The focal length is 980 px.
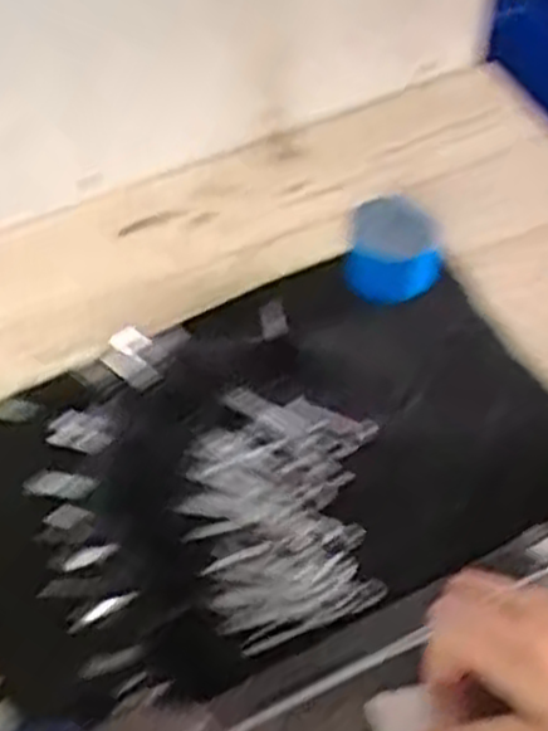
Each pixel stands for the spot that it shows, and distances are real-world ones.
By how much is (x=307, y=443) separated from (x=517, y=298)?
0.542 feet

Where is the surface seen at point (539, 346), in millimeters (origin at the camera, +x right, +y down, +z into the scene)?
(150, -10, 541)

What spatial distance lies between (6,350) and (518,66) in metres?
1.145

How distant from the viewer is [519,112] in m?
0.668

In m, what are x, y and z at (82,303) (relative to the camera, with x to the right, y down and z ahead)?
(-0.108, -0.033, 0.582)

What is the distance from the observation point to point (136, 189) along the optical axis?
627 millimetres

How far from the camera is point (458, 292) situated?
56.2 centimetres

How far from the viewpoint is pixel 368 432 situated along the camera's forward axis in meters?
0.499

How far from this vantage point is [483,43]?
2.262 ft

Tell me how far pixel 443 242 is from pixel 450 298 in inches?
1.82

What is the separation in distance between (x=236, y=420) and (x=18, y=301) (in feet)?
0.600

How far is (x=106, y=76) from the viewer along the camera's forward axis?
59.1 centimetres

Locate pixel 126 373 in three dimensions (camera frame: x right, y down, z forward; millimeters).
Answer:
(-60, 4, 417)

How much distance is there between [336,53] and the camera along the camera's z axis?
0.651m

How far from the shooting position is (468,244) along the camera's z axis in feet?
1.950

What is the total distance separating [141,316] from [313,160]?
0.519ft

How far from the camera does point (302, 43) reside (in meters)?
0.637
